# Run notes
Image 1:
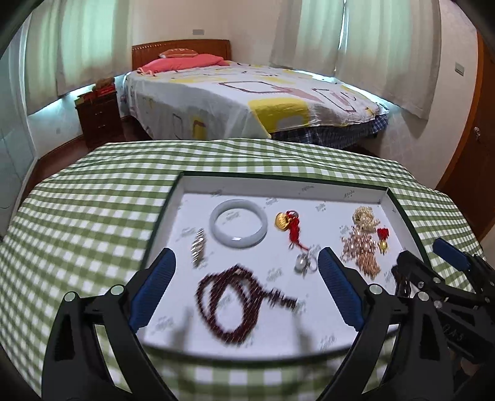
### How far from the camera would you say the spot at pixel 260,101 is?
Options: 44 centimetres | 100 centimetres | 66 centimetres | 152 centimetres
44 centimetres

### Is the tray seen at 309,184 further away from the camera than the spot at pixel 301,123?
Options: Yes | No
No

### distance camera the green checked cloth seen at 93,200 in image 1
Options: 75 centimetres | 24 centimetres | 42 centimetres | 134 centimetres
24 centimetres

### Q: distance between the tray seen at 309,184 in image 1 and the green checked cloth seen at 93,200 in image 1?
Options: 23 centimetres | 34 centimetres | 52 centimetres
34 centimetres

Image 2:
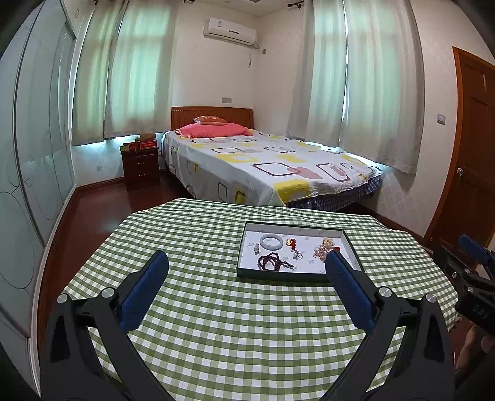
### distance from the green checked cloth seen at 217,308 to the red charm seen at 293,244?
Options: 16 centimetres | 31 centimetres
31 centimetres

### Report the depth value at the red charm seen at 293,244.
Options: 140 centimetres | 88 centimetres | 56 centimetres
56 centimetres

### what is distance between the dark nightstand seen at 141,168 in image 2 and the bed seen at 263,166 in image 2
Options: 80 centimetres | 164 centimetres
164 centimetres

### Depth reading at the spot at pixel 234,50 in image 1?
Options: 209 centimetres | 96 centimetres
209 centimetres

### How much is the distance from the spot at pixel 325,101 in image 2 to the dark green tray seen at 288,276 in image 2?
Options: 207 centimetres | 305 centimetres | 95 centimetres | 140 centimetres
207 centimetres

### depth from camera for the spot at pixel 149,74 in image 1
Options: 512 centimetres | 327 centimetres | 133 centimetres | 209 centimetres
133 centimetres

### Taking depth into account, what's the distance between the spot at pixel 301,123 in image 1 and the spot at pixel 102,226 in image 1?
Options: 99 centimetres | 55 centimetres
55 centimetres

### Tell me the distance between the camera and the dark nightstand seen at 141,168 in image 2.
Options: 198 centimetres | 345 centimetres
198 centimetres

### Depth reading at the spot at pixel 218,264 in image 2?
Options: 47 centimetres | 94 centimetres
47 centimetres

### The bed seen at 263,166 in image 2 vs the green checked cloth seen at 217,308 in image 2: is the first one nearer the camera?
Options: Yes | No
No

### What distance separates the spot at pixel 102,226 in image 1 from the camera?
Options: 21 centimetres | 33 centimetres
21 centimetres

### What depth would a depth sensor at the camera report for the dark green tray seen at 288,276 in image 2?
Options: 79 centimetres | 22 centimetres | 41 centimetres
41 centimetres

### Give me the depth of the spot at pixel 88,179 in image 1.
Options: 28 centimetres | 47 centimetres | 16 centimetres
28 centimetres

